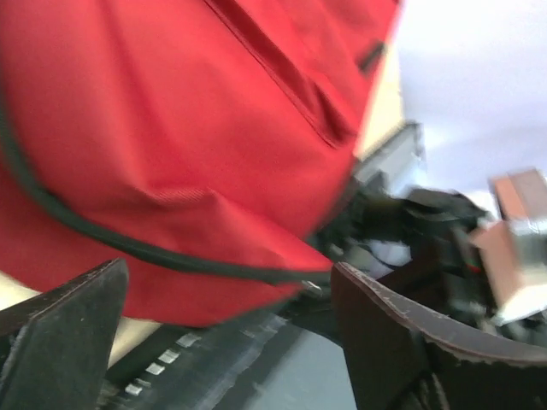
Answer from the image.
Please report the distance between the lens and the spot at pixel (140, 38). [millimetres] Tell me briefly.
Looking through the camera, the spot at pixel (140, 38) is about 170 millimetres away.

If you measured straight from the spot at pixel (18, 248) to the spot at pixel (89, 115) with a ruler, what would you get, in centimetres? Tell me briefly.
The spot at pixel (18, 248) and the spot at pixel (89, 115) are 8.0 centimetres apart.

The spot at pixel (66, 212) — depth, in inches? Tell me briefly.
The distance between the lens and the spot at pixel (66, 212) is 6.9 inches.

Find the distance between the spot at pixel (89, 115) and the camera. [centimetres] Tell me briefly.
The distance from the camera to the spot at pixel (89, 115) is 15.9 centimetres.

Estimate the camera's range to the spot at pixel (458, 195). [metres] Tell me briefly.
From the lens, the spot at pixel (458, 195) is about 0.456 metres away.

